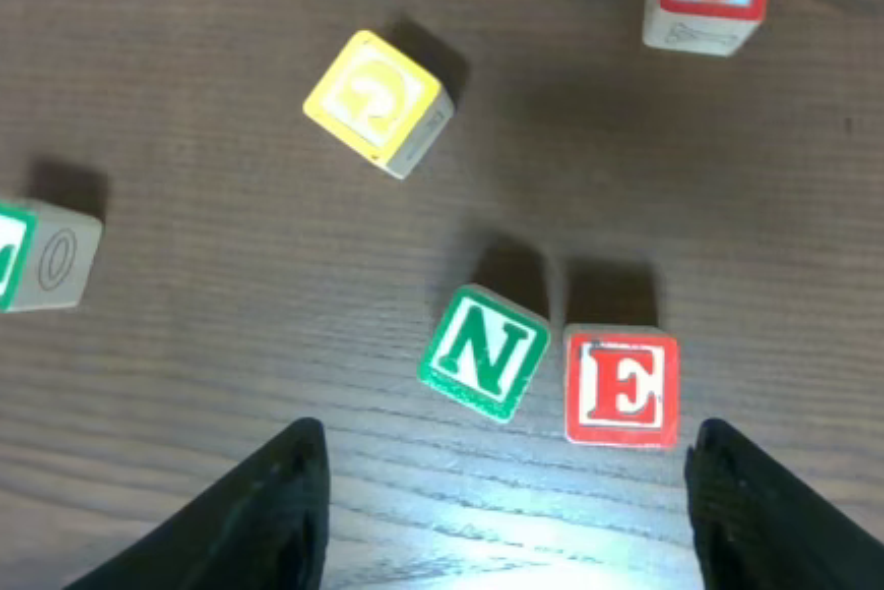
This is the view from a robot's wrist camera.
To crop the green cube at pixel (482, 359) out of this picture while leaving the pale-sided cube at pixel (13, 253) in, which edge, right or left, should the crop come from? Right
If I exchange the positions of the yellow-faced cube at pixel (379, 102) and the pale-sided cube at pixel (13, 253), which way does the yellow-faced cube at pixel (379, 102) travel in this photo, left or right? Left
